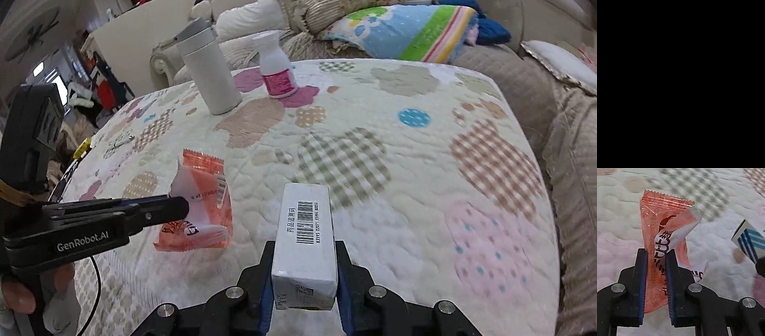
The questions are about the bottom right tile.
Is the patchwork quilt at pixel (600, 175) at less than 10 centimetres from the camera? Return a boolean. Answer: false
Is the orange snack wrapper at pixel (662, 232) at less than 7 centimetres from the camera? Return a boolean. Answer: false
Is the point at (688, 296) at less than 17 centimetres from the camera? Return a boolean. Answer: true
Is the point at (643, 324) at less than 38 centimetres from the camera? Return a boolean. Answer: true
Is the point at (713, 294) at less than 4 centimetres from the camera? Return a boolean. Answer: false
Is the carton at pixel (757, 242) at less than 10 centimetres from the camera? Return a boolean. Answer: false
